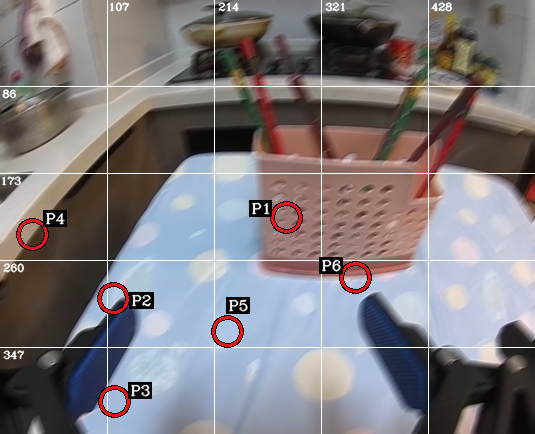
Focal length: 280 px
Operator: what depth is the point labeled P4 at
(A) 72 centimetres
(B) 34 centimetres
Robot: (B)
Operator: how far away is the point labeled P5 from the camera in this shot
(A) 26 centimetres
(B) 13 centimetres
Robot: (A)
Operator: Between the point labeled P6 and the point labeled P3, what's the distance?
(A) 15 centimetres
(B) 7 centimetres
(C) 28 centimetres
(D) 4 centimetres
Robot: (C)
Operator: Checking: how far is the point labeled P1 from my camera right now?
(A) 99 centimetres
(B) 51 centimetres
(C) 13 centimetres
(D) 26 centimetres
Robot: (D)
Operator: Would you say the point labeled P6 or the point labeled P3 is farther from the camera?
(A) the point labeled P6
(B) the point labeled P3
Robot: (A)
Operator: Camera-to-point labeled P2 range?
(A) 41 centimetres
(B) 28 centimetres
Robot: (B)
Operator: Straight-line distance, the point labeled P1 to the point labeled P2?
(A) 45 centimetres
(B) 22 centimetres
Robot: (B)
